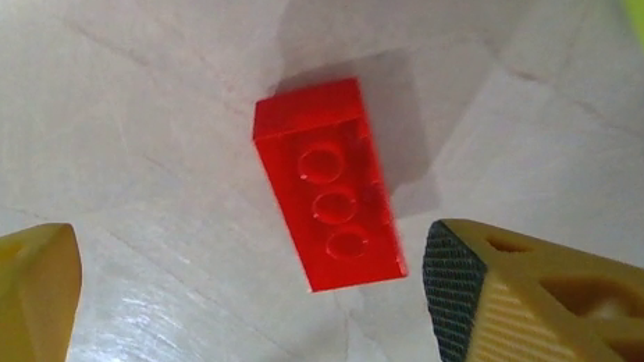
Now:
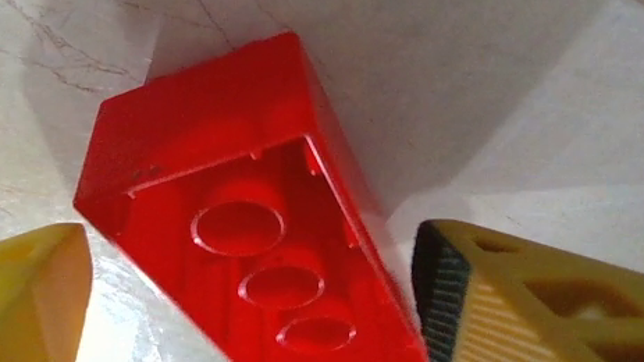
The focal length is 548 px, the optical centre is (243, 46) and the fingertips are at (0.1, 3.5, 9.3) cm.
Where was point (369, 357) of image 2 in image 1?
[371, 267]
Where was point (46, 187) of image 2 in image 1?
[208, 168]
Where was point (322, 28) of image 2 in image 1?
[362, 80]
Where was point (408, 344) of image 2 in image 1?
[394, 258]
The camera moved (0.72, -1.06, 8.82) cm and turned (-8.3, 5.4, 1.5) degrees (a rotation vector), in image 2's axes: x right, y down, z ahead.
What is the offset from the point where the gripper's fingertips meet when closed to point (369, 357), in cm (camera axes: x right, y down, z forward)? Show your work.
In image 1: (371, 267)
Lens distortion: small
Corrected for the turn = (371, 267) rotated by (8.3, -5.4, -1.5) degrees = (317, 174)
Shift in y = 174 - 357 = -183 px
Pixels from centre = 174 - 46 = 128 px
Depth = (focal length * move down - pixels from centre * move ahead) / shift = (548 * (-1.06) - 128 * 8.82) / (-183) = (-580.88 - 1128.96) / (-183) = -1709.84 / (-183) = 9.3 cm
Right of the camera = (x - centre x) * depth / focal length = (369 - 243) * 9.3 / 548 = 2.1 cm
Down from the camera = (y - centre y) * depth / focal length = (357 - 46) * 9.3 / 548 = 5.3 cm
From the fingertips = (right, down, depth) - fingertips = (2.1, 5.3, 9.3) - (0.1, 3.5, 9.3) = (2.0, 1.8, 0.0) cm
Is that point where the fingertips would close? maybe
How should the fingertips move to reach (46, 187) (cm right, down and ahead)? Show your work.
In image 1: (208, 168)
Lens distortion: small
Corrected for the turn = (208, 168) rotated by (8.3, -5.4, -1.5) degrees = (159, 89)
Shift in x = 159 - 46 = 113 px
Pixels from centre = 159 - 243 = -84 px
Depth = (focal length * move right - pixels from centre * move ahead) / shift = (548 * 0.72 - (-84) * 8.82) / 113 = (394.56 - (-740.88)) / 113 = 1135.44 / 113 = 10.0 cm
Right of the camera = (x - centre x) * depth / focal length = (46 - 243) * 10.0 / 548 = -3.6 cm
Down from the camera = (y - centre y) * depth / focal length = (187 - 46) * 10.0 / 548 = 2.6 cm
From the fingertips = (right, down, depth) - fingertips = (-3.6, 2.6, 10.0) - (0.1, 3.5, 9.3) = (-3.7, -0.9, 0.7) cm
Is that point where the fingertips would close? maybe
